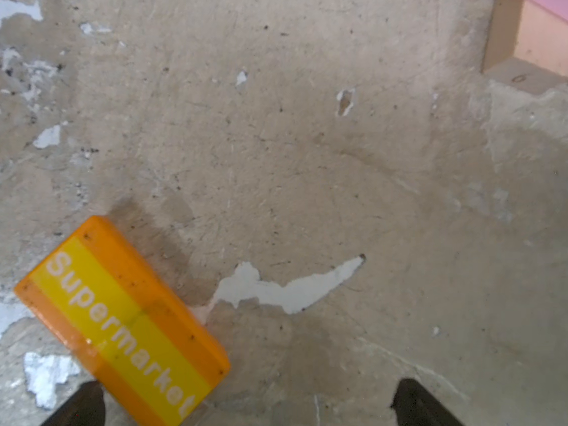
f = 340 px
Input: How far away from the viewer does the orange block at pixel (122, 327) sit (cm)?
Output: 9.5 centimetres.
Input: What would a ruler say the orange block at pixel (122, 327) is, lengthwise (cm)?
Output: 5.7 centimetres.
